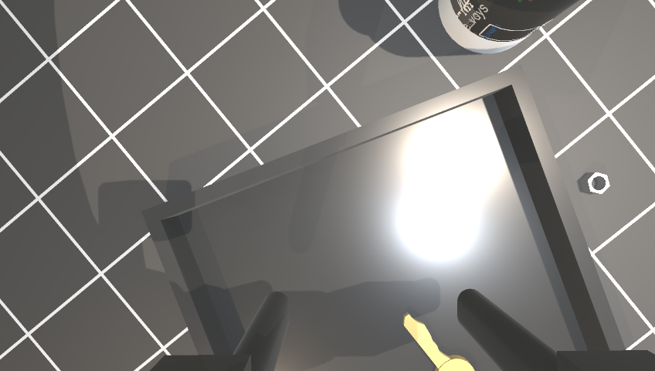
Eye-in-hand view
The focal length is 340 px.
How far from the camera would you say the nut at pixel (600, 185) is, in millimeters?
around 167 millimeters

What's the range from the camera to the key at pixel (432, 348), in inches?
around 6.5 inches

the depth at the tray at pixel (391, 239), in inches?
around 6.6 inches

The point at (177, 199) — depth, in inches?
around 6.0 inches

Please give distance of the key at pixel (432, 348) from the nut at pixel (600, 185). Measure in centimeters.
around 11.5 centimeters

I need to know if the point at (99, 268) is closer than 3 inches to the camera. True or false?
false

